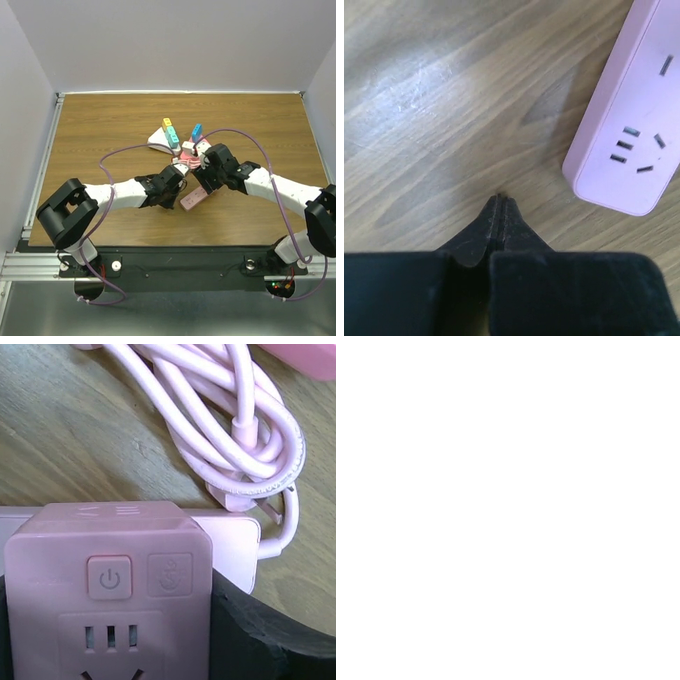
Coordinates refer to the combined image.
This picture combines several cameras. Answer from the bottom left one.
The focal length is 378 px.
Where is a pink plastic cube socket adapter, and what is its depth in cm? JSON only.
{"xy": [108, 671], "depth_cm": 11.0}
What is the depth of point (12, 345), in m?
0.174
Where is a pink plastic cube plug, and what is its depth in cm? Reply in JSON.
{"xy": [108, 576], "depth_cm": 10.5}
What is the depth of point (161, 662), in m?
0.111
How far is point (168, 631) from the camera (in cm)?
10.9
